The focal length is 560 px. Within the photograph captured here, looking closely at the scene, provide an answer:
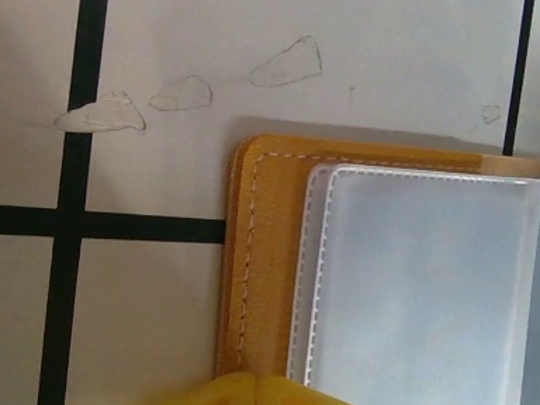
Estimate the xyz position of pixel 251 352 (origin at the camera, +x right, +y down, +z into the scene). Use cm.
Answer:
(-0.3, 2.5, 9.3)

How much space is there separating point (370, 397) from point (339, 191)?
0.128 ft

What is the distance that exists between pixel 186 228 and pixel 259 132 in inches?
0.80

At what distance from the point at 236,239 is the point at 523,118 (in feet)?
0.273

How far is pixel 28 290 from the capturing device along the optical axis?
75 millimetres

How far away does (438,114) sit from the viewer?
0.388 feet

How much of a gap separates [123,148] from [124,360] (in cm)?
3.3

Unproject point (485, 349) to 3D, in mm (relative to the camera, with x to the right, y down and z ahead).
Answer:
(47, 32, 123)

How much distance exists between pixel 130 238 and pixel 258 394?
0.098 feet

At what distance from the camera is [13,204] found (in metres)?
0.073

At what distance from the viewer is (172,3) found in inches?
3.25

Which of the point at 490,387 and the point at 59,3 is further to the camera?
the point at 490,387

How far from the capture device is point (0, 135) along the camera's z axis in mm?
71

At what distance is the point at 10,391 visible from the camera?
0.248ft

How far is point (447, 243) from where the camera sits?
0.373 feet

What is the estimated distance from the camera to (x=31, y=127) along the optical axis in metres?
0.073

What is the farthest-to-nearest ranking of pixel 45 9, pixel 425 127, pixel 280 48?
1. pixel 425 127
2. pixel 280 48
3. pixel 45 9

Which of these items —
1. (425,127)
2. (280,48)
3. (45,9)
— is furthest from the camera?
(425,127)

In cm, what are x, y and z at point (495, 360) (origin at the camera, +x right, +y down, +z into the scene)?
(5.0, 3.5, 12.5)

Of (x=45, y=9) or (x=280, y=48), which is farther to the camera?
(x=280, y=48)

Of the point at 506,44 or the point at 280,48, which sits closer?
the point at 280,48

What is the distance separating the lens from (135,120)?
0.267 feet

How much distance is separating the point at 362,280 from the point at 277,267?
1.7cm
